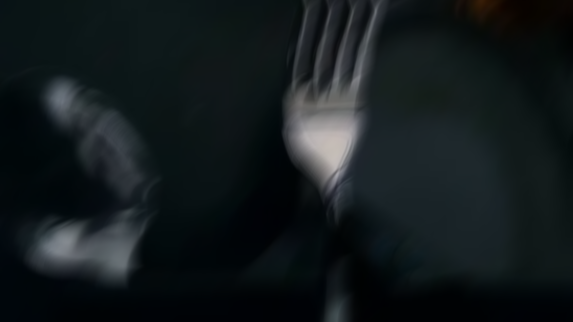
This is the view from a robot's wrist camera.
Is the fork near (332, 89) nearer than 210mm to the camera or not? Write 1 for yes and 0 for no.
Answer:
1
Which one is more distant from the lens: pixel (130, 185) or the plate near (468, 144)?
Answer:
The plate near (468, 144).
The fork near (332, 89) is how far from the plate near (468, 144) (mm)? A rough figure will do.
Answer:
163mm.
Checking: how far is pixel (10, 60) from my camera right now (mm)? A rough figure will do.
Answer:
110mm.
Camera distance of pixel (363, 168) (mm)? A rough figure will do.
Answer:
172mm.
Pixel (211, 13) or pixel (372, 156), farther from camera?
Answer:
Pixel (372, 156).
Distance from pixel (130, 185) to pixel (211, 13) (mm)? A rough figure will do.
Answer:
81mm.
